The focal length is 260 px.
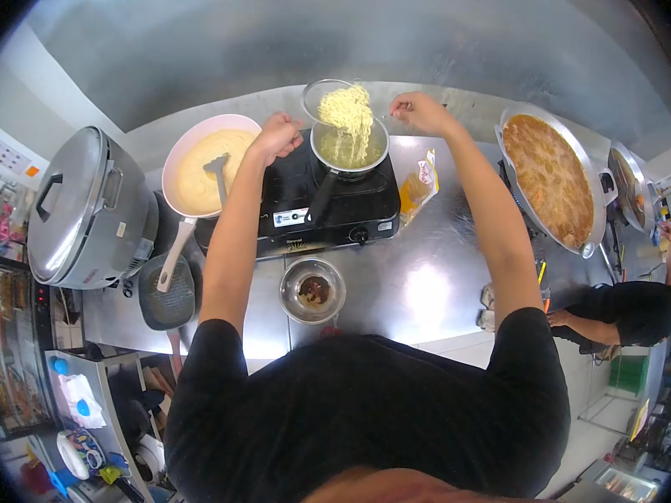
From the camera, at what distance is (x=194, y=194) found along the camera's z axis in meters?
0.62

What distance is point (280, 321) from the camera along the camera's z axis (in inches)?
28.87

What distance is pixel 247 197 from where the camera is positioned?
402 millimetres

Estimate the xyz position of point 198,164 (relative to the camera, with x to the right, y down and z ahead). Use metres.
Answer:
(-0.386, -0.245, 0.624)

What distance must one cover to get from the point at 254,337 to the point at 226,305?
1.311ft

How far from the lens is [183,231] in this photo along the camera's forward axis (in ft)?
1.76

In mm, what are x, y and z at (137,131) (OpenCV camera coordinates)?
(-962, -584, 871)

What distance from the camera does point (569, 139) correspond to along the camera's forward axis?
0.58 m

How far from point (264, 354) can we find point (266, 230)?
36.0cm

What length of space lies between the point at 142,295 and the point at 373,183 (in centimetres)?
85.0

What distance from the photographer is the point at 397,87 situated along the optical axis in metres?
0.87

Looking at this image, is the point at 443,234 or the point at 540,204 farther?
the point at 443,234

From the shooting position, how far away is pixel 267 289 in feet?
2.47

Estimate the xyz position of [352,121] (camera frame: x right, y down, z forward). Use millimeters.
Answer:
(34, -272, 490)

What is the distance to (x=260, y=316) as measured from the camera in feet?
2.38

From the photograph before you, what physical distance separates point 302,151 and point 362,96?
255 millimetres

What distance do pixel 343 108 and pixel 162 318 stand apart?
32.70 inches

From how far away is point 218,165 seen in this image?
0.62m

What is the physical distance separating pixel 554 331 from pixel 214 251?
4.513ft
